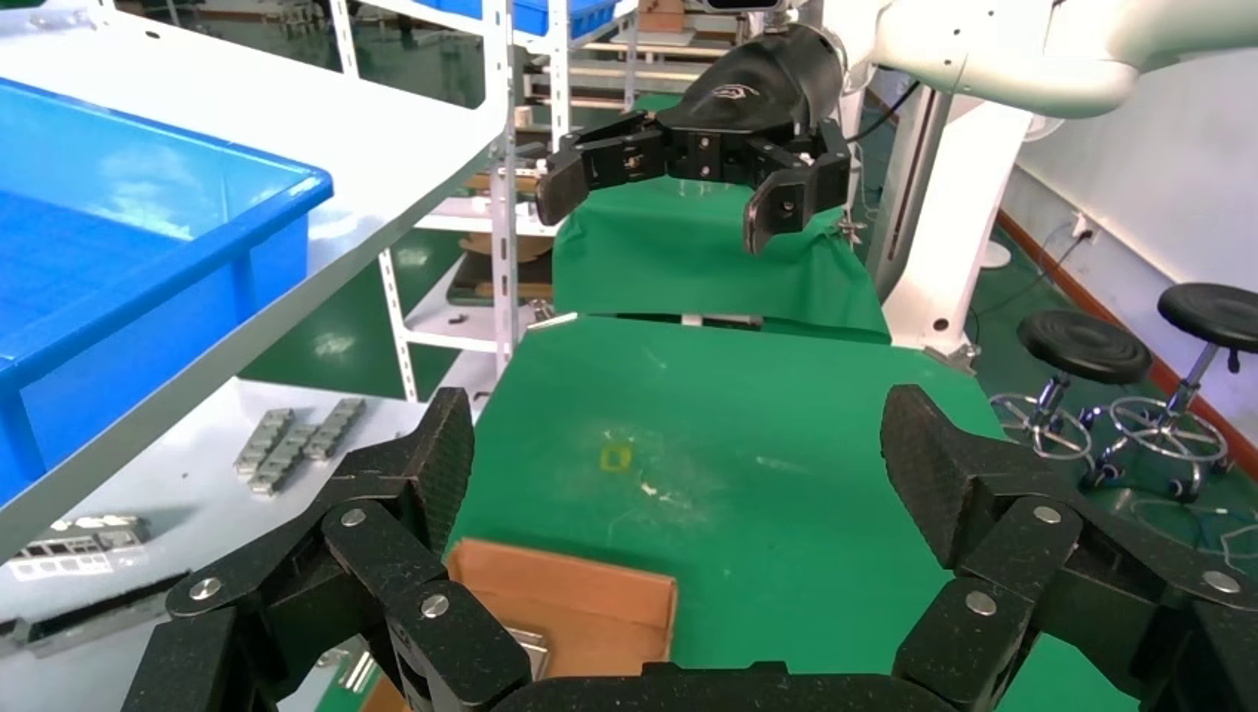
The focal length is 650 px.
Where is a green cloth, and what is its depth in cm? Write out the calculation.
Position in the image: (653, 258)
Endpoints: (556, 238), (863, 269)
Size in the image = sqrt((863 - 556)^2 + (269 - 238)^2) = 309 px
Actual size ≈ 63.6 cm
Distance = focal length * actual size / size in the image = 650 * 63.6 / 309 = 133.8 cm
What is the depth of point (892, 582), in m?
0.564
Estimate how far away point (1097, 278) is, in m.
2.680
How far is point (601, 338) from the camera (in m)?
0.861
